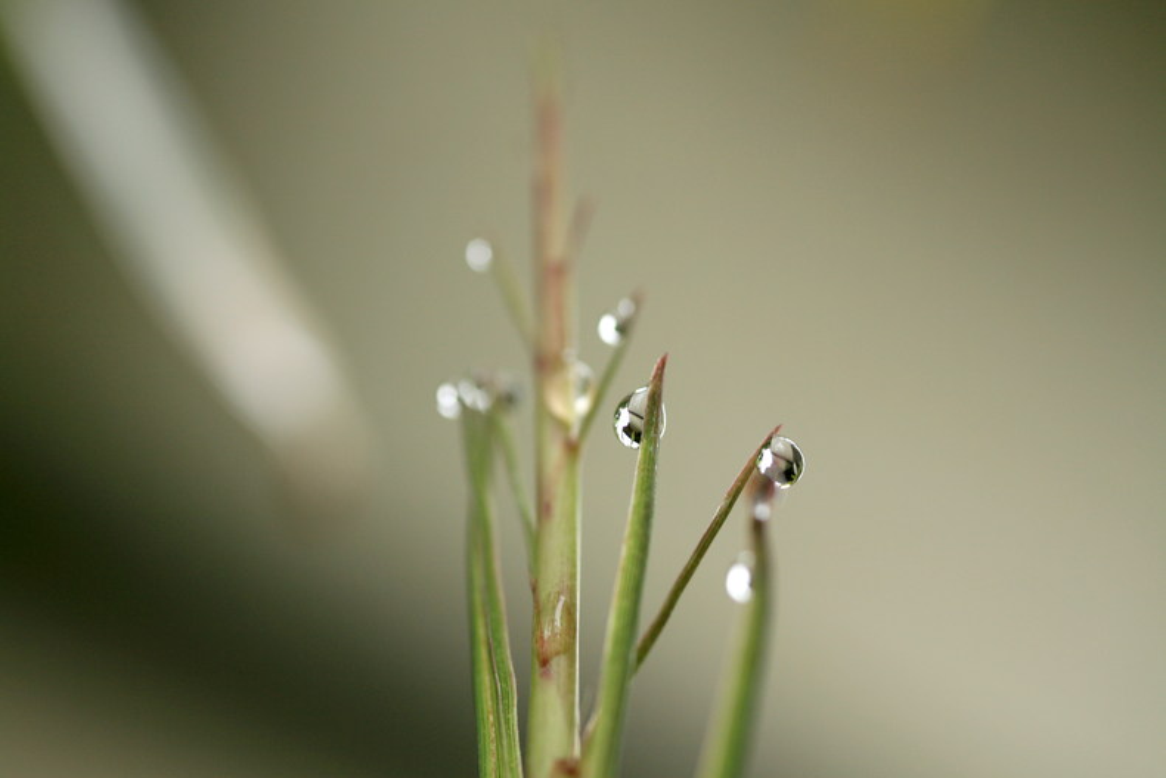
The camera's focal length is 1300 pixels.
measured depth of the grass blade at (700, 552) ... 5.3cm
